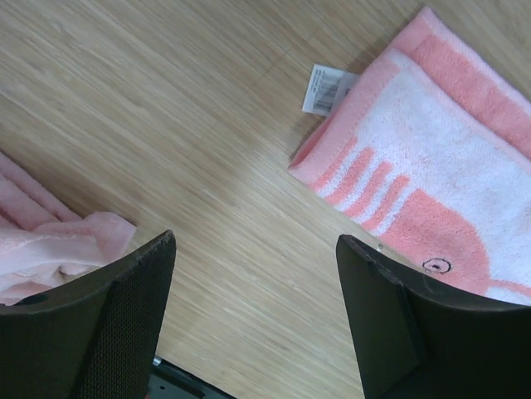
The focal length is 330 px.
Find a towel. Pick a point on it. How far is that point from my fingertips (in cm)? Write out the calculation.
Where the fingertips would meet: pixel (258, 241), depth ≈ 14.9 cm
Towel: pixel (401, 160), depth ≈ 22.6 cm
Ahead = object depth - fingertip depth = 22.6 - 14.9 = 7.7 cm
Right of the fingertips ≈ 9.7 cm
Down from the fingertips ≈ -4.7 cm
Distance = √(ahead² + right² + down²) = √(7.7² + 9.7² + (-4.7)²) = 13.2 cm
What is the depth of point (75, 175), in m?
0.264
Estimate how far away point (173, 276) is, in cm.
30.6
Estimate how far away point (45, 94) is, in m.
0.234
